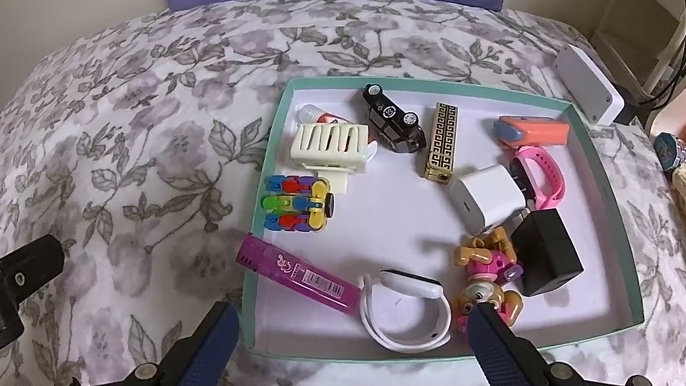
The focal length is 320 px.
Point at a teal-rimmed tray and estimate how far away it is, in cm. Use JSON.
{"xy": [607, 196], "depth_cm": 21.5}
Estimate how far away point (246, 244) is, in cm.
18.0
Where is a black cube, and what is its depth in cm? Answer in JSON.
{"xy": [550, 252], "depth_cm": 17.3}
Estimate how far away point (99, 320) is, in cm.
19.2
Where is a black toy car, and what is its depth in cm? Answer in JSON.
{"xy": [397, 117], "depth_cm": 23.7}
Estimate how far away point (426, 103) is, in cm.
28.1
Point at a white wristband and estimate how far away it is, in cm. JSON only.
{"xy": [404, 308], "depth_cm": 20.0}
